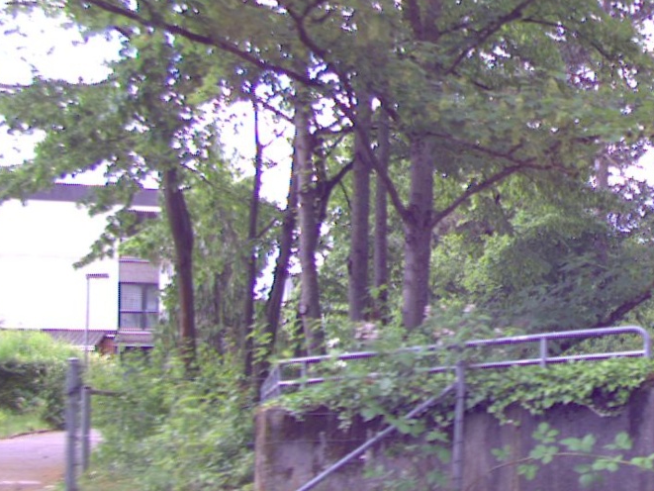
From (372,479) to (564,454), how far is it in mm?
1438

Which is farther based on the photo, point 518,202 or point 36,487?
point 518,202

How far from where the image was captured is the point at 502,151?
31.4ft

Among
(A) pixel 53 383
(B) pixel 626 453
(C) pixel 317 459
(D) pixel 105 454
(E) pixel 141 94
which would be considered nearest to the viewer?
(B) pixel 626 453

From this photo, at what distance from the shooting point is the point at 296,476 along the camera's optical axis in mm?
7058

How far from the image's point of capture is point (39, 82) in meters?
13.7

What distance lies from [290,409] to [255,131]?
9.78 metres

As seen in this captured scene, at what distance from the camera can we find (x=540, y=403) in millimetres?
5949

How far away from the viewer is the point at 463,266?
23506 millimetres

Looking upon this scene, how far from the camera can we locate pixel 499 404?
610 centimetres

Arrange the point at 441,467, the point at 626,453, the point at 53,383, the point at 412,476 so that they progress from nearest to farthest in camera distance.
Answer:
the point at 626,453, the point at 441,467, the point at 412,476, the point at 53,383

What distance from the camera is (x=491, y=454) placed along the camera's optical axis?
6.18 m

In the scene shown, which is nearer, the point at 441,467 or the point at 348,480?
the point at 441,467

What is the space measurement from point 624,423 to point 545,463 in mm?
611

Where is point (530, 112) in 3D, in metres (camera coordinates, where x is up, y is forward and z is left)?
(1.01, 7.63, -1.60)

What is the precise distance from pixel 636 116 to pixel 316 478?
12.6 feet

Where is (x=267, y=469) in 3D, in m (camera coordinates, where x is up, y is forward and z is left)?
(-1.57, 7.27, 0.41)

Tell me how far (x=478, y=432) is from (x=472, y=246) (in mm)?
19682

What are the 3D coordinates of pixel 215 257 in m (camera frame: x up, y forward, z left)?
(-0.26, 20.14, 2.05)

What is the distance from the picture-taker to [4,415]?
73.9 feet

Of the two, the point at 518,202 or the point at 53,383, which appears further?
the point at 53,383

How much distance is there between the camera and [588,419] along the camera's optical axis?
5.78 meters

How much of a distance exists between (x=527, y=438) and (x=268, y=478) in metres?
2.07
